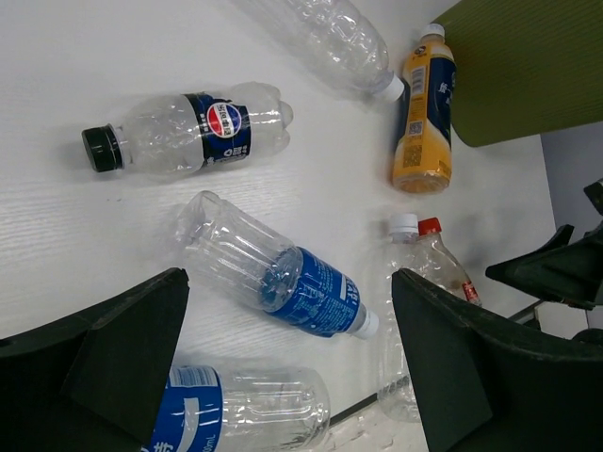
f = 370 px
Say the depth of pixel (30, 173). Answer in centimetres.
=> About 24.9 centimetres
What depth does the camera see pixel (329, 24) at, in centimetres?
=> About 35.1 centimetres
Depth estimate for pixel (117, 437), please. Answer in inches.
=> About 3.7 inches
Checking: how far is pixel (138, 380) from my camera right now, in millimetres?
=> About 106 millimetres
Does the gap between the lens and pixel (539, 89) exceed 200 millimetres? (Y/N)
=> Y
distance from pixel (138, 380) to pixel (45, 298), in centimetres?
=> About 19.2 centimetres
